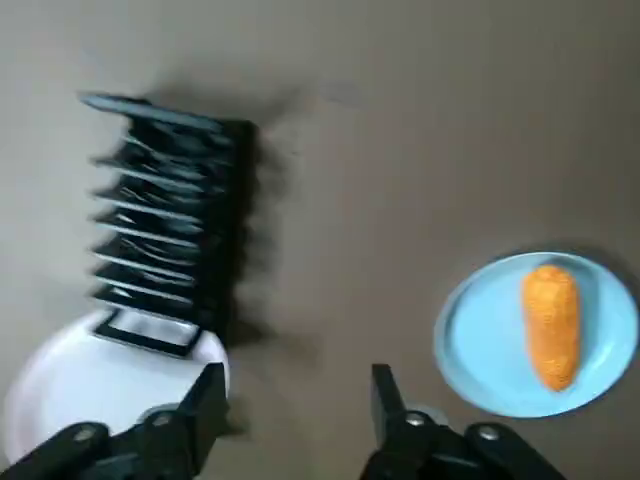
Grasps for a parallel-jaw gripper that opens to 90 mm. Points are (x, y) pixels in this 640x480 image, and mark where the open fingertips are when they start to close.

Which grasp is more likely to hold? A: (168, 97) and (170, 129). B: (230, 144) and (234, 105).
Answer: A

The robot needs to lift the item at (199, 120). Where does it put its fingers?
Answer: [[163, 132], [166, 93]]

